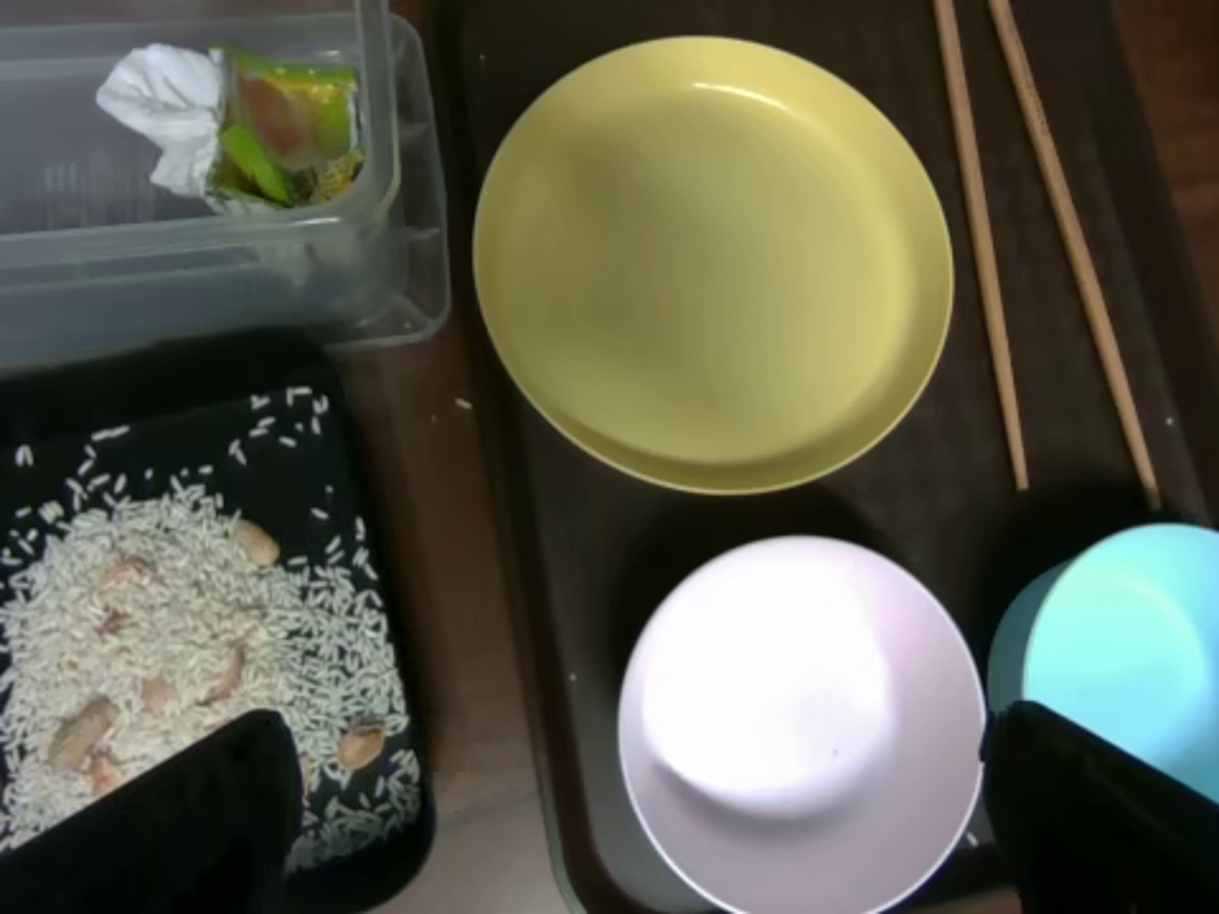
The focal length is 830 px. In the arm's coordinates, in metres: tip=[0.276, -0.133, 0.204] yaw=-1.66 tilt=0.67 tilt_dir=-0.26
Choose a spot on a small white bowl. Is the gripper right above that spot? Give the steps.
Small white bowl: at (801, 702)
Spot straight below the gripper: (555, 668)
Gap right in the picture ~ 0.087 m
Gap up in the picture ~ -0.011 m
Picture right, in the arm's axes = (cos(yaw), sin(yaw)) = (cos(-1.66), sin(-1.66)) = (-0.089, -0.996)
Picture up, in the arm's axes = (-sin(yaw), cos(yaw)) = (0.996, -0.089)
Move = gap right * picture right + gap up * picture up = 0.087 * (-0.089, -0.996) + (-0.011) * (0.996, -0.089) = (-0.019, -0.086) m
Goal = tip + move = (0.276, -0.133) + (-0.019, -0.086) = (0.257, -0.219) m
Distance to move = sqrt((-0.019)**2 + (-0.086)**2) = 0.088 m
Lined up (within 0.02 m)? 0.088 >= 0.02, so no
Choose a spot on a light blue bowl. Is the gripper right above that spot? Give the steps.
Light blue bowl: at (1164, 638)
Spot straight below the gripper: (555, 668)
Gap right in the picture ~ 0.236 m
Gap up in the picture ~ 0.011 m
Picture right, in the arm's axes = (cos(yaw), sin(yaw)) = (cos(-1.66), sin(-1.66)) = (-0.089, -0.996)
Picture up, in the arm's axes = (-sin(yaw), cos(yaw)) = (0.996, -0.089)
Move = gap right * picture right + gap up * picture up = 0.236 * (-0.089, -0.996) + 0.011 * (0.996, -0.089) = (-0.010, -0.236) m
Goal = tip + move = (0.276, -0.133) + (-0.010, -0.236) = (0.266, -0.369) m
Distance to move = sqrt((-0.010)**2 + (-0.236)**2) = 0.236 m
Lined up (within 0.02 m)? 0.236 >= 0.02, so no
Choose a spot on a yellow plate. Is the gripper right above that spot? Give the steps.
Yellow plate: at (712, 245)
Spot straight below the gripper: (555, 668)
Gap right in the picture ~ 0.058 m
Gap up in the picture ~ 0.164 m
Picture right, in the arm's axes = (cos(yaw), sin(yaw)) = (cos(-1.66), sin(-1.66)) = (-0.089, -0.996)
Picture up, in the arm's axes = (-sin(yaw), cos(yaw)) = (0.996, -0.089)
Move = gap right * picture right + gap up * picture up = 0.058 * (-0.089, -0.996) + 0.164 * (0.996, -0.089) = (0.158, -0.072) m
Goal = tip + move = (0.276, -0.133) + (0.158, -0.072) = (0.434, -0.205) m
Distance to move = sqrt(0.158**2 + (-0.072)**2) = 0.174 m
Lined up (within 0.02 m)? 0.174 >= 0.02, so no
